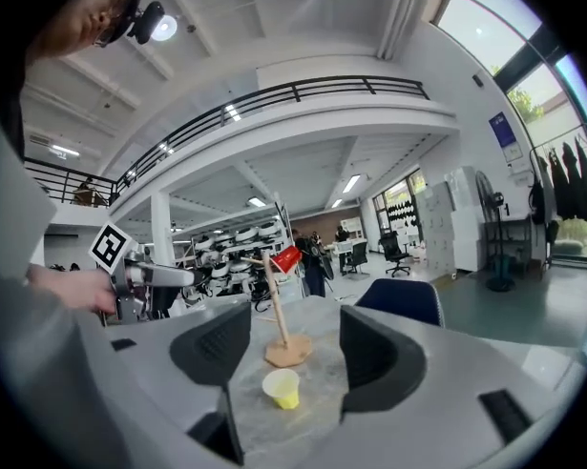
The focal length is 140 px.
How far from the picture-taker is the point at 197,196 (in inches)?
122.91

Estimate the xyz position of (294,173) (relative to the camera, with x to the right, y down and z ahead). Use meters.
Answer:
(0.020, -1.418, 3.144)

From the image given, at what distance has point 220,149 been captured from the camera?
1706 mm

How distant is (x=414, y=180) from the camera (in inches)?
125.60

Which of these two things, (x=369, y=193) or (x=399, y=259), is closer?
(x=399, y=259)

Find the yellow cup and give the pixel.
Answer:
(282, 387)

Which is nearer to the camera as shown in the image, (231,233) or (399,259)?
(231,233)

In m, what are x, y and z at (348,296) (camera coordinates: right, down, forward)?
(1.127, 1.278, 2.679)

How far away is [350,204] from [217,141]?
4700 mm

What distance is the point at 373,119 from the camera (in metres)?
1.454

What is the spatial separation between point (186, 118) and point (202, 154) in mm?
1440

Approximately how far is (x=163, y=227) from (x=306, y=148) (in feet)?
9.302

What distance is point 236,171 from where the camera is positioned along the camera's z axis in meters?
2.568

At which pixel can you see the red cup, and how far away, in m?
(283, 259), 0.405 m

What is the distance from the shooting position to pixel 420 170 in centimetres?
283.5

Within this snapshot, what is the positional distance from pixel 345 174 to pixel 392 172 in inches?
67.23

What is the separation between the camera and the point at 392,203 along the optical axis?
174.61 inches

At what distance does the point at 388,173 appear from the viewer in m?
3.830

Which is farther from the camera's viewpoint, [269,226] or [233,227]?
[233,227]
